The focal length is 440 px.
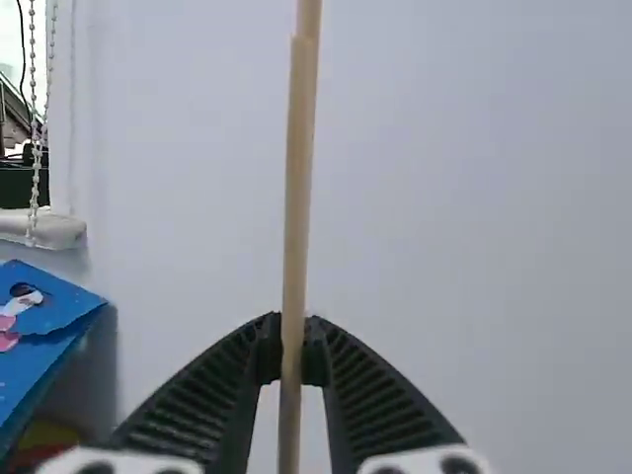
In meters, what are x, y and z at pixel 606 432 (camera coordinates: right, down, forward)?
(0.188, 0.130, 0.297)

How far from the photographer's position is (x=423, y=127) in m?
0.32

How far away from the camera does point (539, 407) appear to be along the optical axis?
1.027ft

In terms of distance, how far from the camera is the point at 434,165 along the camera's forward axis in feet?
1.05

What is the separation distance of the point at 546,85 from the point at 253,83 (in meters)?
0.22

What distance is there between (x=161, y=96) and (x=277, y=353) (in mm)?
366

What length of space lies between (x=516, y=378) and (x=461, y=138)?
17.4cm

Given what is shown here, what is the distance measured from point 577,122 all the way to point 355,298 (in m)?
0.20

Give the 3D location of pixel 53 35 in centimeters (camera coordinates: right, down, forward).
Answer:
(-28.3, -21.2, 46.4)

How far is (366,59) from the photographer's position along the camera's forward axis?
0.33 metres

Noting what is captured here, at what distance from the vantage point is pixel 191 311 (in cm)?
44.1

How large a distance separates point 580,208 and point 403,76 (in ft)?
0.49

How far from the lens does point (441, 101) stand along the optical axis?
0.31 meters

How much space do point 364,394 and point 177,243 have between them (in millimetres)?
376

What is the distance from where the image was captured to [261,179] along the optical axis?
38.4 centimetres

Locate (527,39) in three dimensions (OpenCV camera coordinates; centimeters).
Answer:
(12.9, -12.7, 28.5)

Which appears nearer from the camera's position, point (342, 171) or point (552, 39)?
point (552, 39)

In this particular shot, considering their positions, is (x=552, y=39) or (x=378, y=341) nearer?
(x=552, y=39)

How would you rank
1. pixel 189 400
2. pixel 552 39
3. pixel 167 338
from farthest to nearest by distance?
pixel 167 338
pixel 552 39
pixel 189 400

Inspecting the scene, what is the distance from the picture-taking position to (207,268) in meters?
0.42

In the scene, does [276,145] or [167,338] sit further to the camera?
[167,338]

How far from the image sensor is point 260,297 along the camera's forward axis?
40.3 cm

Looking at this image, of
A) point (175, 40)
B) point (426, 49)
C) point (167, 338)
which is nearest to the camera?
point (426, 49)
